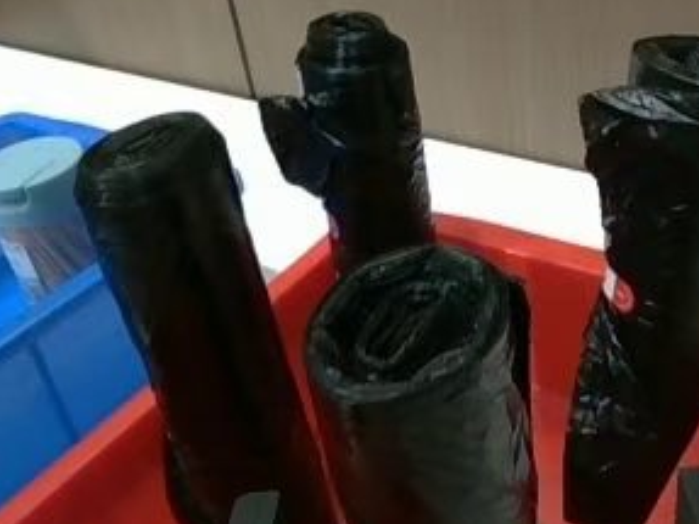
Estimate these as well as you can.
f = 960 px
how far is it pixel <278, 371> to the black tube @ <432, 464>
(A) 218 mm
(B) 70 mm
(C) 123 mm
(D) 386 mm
(C)
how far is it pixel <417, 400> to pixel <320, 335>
28 mm
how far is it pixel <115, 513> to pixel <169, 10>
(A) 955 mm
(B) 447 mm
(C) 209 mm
(B)
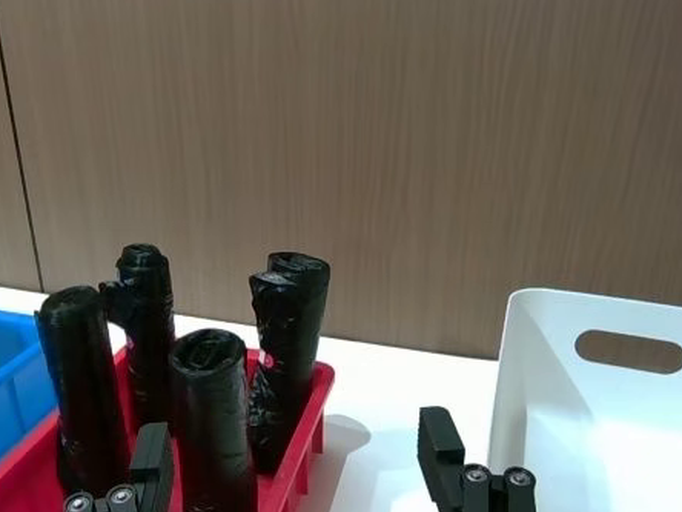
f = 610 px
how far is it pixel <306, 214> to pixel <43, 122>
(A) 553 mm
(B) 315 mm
(B)
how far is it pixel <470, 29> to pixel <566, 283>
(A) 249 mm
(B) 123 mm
(A)
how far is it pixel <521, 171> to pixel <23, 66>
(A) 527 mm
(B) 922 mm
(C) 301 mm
(A)
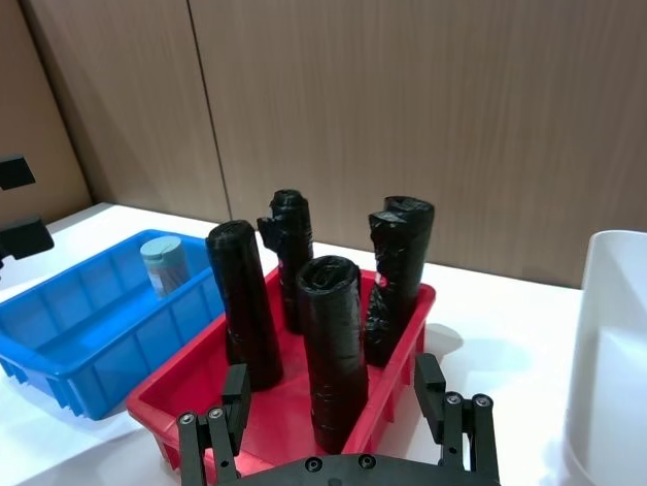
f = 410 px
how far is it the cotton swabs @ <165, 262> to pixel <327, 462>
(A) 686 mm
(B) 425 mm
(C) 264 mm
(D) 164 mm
(B)
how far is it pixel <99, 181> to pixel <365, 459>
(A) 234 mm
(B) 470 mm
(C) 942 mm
(C)
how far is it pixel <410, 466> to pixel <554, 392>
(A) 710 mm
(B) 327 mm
(B)
